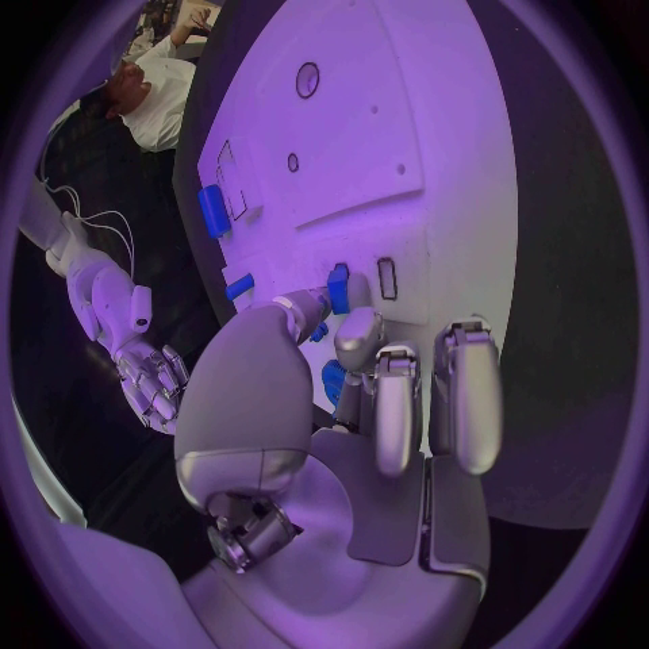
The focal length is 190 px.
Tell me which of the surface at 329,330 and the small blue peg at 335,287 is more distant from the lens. surface at 329,330
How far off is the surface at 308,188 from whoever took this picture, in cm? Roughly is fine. 12
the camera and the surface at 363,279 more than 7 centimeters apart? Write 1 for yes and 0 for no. 1
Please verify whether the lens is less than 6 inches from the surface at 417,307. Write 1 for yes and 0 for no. 1
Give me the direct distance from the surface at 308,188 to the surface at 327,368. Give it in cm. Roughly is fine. 15
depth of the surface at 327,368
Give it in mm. 206
